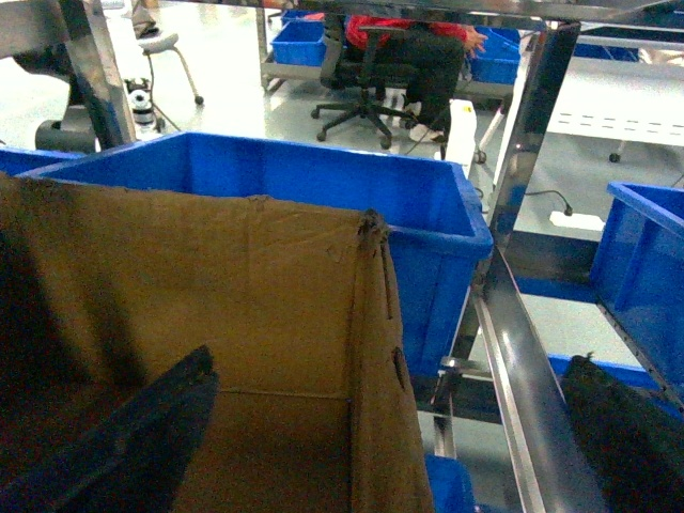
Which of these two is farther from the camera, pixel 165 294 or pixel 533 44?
pixel 533 44

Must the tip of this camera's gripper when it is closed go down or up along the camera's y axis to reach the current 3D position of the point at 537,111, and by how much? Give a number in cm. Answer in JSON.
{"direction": "up", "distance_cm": 24.2}

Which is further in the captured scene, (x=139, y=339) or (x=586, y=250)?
(x=586, y=250)

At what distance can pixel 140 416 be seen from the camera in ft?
0.24

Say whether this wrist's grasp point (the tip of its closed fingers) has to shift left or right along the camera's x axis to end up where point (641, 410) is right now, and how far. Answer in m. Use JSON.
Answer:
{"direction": "right", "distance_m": 0.044}

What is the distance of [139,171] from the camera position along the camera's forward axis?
622 mm

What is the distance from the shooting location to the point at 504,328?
590 millimetres

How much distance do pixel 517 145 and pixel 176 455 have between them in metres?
0.66

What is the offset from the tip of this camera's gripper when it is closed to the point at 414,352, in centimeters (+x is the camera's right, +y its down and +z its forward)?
(6.4, 7.3, 36.7)

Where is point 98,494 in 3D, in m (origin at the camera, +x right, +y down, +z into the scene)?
(-0.035, 0.033, 0.060)

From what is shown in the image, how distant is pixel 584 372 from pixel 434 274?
32.1cm

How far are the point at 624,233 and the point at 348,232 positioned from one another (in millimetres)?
511

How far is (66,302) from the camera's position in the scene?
37.4cm

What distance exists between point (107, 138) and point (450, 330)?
26.59 inches

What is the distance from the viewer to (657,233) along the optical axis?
21.55 inches

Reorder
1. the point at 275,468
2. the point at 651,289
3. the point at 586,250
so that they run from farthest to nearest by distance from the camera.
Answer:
the point at 586,250, the point at 651,289, the point at 275,468

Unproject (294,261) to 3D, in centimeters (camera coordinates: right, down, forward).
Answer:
(-4.2, -0.3, 34.3)

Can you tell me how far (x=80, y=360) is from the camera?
15.80 inches

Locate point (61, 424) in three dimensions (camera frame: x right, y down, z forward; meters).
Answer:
(-0.249, 0.140, 0.371)

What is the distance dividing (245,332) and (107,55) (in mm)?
579

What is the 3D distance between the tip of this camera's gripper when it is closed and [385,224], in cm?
20.7

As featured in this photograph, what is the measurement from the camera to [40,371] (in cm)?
40.2

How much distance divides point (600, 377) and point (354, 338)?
0.28 m

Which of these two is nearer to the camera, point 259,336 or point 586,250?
point 259,336

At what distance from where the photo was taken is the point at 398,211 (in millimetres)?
731

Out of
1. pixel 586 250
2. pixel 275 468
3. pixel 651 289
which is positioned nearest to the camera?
pixel 275 468

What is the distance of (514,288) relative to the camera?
0.58m
